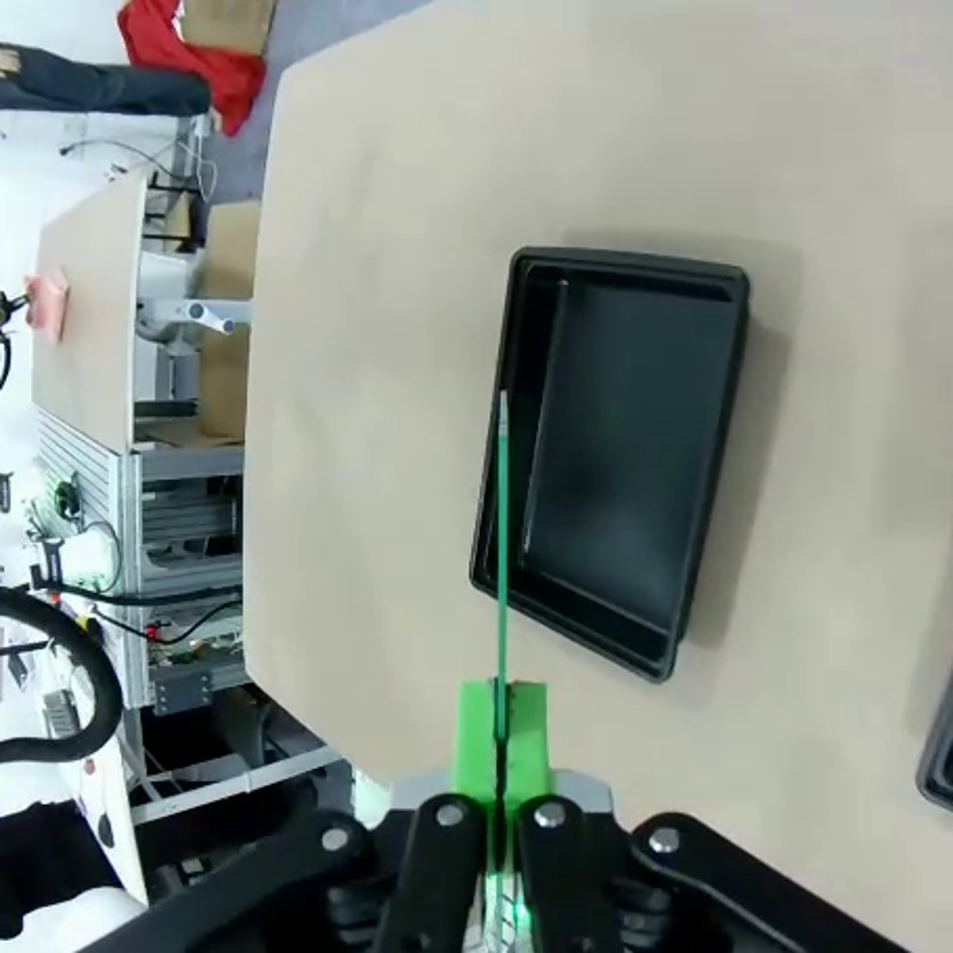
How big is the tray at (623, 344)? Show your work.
True size: about 18.9 cm
Edges: (579, 641), (634, 255)
Size in the image = sqrt((634 - 579)^2 + (641 - 255)^2) = 390 px
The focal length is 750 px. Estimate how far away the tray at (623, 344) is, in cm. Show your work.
Distance = focal length * true size / size in the image = 750 * 18.9 / 390 = 36.3 cm
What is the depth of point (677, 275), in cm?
30.9
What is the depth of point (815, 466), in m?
0.304
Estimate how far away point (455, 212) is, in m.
0.447
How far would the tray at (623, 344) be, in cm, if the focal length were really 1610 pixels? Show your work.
Distance = focal length * true size / size in the image = 1610 * 18.9 / 390 = 78.0 cm
